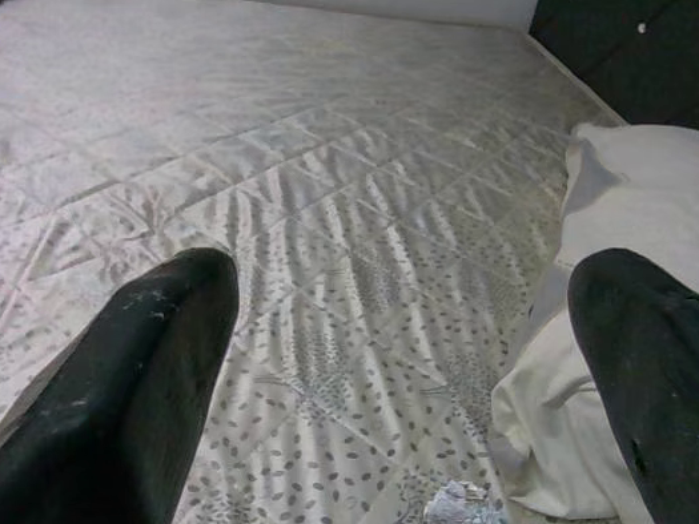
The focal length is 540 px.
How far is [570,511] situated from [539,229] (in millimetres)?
407

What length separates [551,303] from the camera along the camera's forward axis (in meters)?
0.493

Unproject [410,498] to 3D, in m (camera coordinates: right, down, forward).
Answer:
(0.048, 0.185, 0.425)

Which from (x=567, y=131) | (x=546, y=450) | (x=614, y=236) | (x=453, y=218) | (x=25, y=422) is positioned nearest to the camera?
(x=25, y=422)

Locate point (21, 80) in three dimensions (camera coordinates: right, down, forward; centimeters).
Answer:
(-48.7, -27.1, 81.4)

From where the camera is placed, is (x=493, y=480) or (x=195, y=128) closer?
(x=493, y=480)

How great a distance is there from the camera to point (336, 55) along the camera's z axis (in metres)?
1.079

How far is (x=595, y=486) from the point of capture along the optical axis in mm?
426

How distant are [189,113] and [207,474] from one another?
569 mm

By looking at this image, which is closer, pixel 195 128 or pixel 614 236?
pixel 614 236

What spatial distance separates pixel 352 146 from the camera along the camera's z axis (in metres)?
0.817

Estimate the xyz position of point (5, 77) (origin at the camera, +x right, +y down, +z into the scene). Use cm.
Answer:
(-51.0, -27.4, 81.4)

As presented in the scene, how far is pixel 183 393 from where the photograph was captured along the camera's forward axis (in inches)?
3.09

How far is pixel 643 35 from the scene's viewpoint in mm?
1003

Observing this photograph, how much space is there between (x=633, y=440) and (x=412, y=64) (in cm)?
112.1

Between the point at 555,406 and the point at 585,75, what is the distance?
97.8cm

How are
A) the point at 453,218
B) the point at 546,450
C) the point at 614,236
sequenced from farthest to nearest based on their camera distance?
the point at 453,218 > the point at 614,236 > the point at 546,450

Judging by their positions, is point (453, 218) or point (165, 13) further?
point (165, 13)

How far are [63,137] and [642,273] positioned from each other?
786 mm

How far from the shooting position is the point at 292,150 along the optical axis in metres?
0.783

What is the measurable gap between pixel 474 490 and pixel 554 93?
0.935 m

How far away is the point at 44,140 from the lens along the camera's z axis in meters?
0.713

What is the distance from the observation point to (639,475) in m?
0.079
